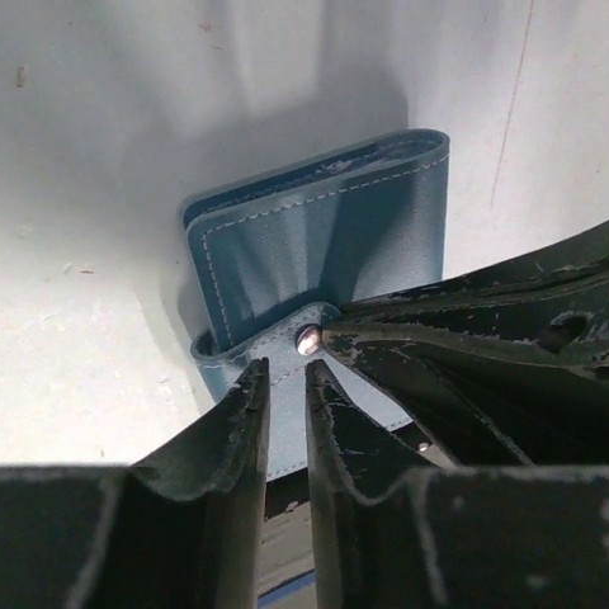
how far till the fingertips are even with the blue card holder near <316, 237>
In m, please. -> 0.026
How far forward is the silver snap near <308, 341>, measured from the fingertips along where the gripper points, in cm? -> 1.2
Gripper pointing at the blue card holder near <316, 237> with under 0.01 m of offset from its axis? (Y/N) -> N.
